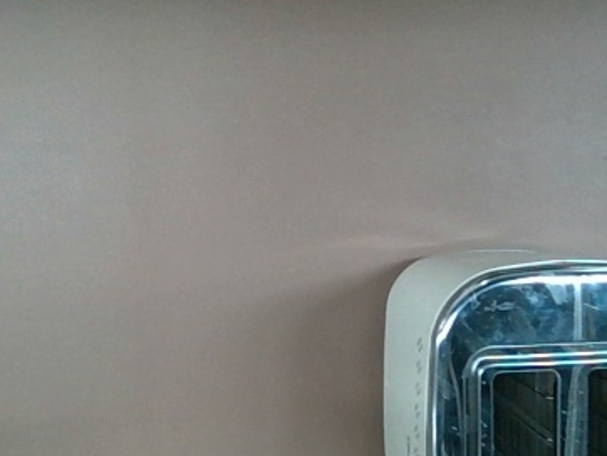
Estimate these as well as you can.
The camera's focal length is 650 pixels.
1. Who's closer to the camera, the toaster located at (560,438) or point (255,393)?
the toaster located at (560,438)
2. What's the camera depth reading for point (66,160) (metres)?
about 0.515 m
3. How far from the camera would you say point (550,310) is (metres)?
about 0.349 m
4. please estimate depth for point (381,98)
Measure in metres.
about 0.525 m
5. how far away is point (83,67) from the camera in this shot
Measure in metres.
about 0.515 m
